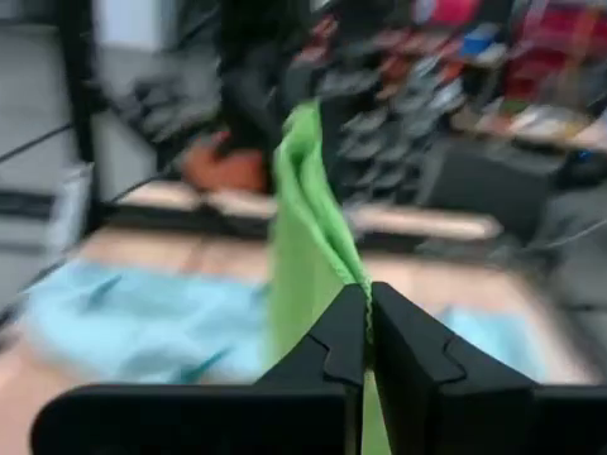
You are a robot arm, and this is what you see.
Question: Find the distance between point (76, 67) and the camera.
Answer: 21.8 inches

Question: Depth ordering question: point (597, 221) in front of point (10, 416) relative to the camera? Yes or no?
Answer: No

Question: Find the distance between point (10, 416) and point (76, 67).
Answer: 16.7 inches

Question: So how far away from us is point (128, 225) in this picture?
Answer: 27.0 inches

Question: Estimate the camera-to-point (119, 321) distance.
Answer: 19.0 inches

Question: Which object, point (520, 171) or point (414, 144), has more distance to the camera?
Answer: Point (414, 144)

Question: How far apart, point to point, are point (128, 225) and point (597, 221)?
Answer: 130.7 inches

